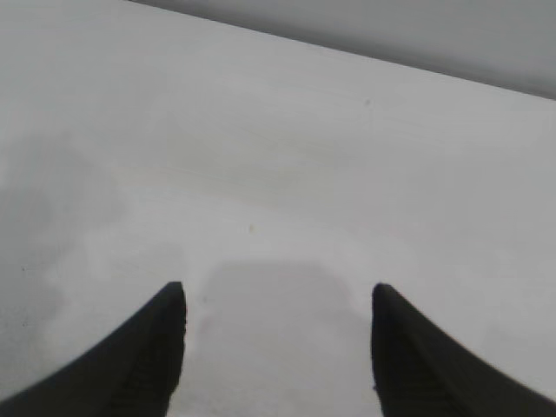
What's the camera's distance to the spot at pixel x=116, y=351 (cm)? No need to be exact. 9cm
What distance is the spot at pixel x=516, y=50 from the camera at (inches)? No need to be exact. 14in
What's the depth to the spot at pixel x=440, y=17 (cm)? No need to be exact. 37cm
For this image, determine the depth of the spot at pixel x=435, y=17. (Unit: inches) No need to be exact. 14in
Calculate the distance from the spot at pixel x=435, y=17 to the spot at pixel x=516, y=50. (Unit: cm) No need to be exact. 7cm
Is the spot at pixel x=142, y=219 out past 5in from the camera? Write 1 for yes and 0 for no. 1
